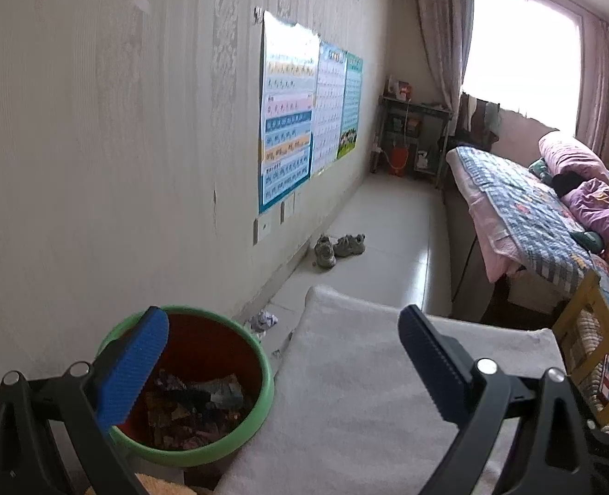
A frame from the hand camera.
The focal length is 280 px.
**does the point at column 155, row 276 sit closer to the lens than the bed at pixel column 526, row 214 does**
Yep.

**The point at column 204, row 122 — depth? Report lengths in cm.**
50.8 centimetres.

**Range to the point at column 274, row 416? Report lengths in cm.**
30.4 centimetres.

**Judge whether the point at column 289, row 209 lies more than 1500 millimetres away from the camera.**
Nope.

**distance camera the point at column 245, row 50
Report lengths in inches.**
20.9 inches.

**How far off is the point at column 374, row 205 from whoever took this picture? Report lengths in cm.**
192.6 centimetres.

